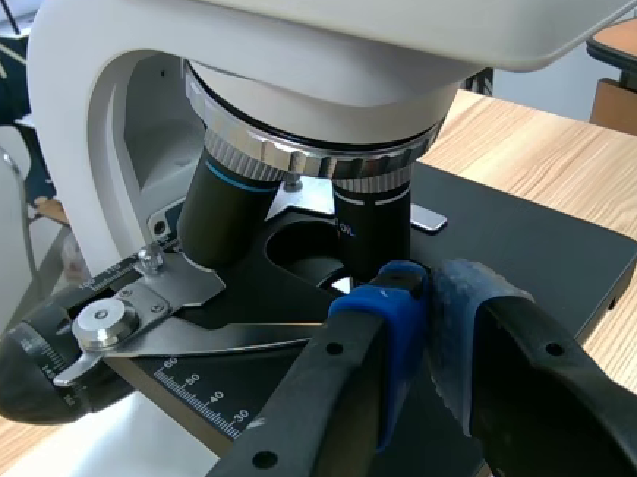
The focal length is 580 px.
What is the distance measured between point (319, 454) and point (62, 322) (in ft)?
0.652

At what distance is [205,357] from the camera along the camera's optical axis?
0.164 metres

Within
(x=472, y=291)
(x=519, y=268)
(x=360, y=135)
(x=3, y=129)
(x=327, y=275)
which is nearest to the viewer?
(x=472, y=291)

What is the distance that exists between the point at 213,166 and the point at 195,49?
3.1cm

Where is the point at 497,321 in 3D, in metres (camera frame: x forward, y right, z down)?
(0.098, 0.031, 0.015)

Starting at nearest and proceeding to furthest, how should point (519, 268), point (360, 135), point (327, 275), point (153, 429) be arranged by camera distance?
point (360, 135)
point (519, 268)
point (327, 275)
point (153, 429)

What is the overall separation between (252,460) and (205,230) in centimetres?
10.7

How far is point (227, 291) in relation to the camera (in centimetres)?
18.5

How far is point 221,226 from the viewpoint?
0.167 m

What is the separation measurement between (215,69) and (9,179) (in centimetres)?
142.5

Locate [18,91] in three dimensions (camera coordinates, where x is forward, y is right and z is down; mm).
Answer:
(1150, -551, -269)

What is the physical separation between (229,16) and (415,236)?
102 mm

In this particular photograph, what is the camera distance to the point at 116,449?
0.290m

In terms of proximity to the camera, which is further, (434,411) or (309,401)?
(434,411)

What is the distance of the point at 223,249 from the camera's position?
0.173 m

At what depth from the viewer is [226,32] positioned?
0.419 feet

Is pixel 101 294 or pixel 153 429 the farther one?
pixel 153 429

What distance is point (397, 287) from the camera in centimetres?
11.9

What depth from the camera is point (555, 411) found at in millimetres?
80

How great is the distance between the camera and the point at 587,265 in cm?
17.8

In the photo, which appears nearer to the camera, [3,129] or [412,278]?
[412,278]

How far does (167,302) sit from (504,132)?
554 mm

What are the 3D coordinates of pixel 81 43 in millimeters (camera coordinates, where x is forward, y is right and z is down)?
(168, -63, -52)
